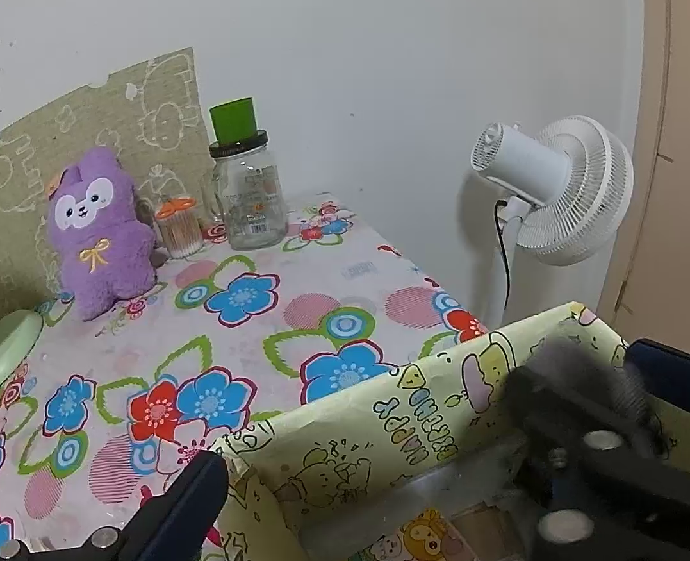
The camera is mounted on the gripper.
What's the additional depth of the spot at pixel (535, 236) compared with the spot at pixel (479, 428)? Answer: 442 millimetres
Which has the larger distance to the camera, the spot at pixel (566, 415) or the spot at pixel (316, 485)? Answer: the spot at pixel (316, 485)
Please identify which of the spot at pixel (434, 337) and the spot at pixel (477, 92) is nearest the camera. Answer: the spot at pixel (434, 337)
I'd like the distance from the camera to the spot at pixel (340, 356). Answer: 318 millimetres
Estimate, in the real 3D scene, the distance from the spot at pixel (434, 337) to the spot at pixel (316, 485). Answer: 184 millimetres
